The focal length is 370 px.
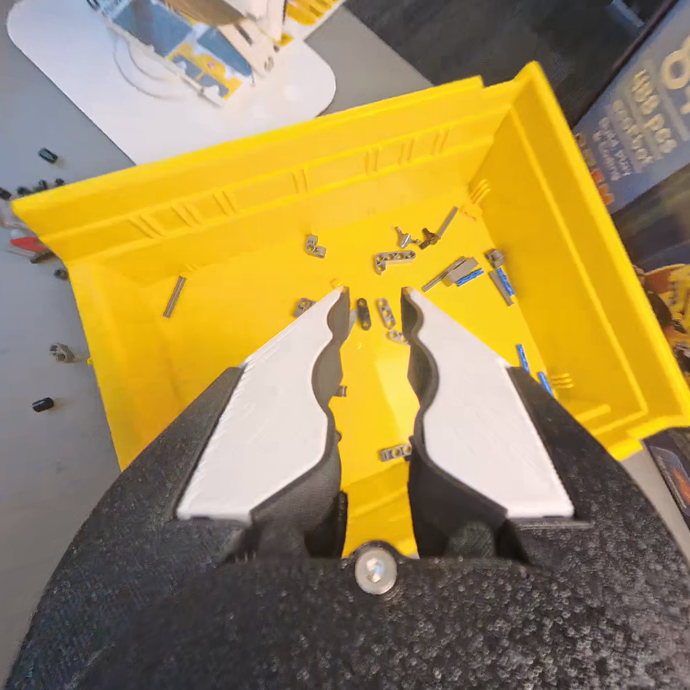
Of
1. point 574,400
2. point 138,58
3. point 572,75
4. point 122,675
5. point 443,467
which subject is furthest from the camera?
point 572,75

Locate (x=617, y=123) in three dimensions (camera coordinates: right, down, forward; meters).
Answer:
(0.143, -0.116, 0.177)

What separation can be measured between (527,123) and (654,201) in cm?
8.5

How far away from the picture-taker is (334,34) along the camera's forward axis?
0.310m

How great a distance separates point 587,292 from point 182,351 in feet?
0.882

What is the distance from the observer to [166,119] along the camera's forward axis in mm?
300

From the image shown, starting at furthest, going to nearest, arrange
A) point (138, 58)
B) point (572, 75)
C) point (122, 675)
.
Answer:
point (572, 75), point (138, 58), point (122, 675)

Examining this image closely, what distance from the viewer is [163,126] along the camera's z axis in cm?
29.9

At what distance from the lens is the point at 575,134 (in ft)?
0.678

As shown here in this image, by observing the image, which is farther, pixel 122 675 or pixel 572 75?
pixel 572 75

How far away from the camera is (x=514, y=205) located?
0.801ft

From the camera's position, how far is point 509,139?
22.7 cm

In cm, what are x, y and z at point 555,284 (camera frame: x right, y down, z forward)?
(14.0, -4.0, 23.1)

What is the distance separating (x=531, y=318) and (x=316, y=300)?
163 millimetres

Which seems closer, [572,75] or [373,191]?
[373,191]

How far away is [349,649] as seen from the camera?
0.046m

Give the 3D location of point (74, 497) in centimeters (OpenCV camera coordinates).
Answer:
(-17.6, 10.0, 27.3)

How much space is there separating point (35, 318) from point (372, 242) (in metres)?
0.247

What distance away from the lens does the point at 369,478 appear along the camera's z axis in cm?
26.3

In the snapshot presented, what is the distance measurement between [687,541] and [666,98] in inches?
11.71

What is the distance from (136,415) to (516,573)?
0.750ft

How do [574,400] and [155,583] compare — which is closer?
[155,583]

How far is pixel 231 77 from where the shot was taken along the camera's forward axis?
293mm
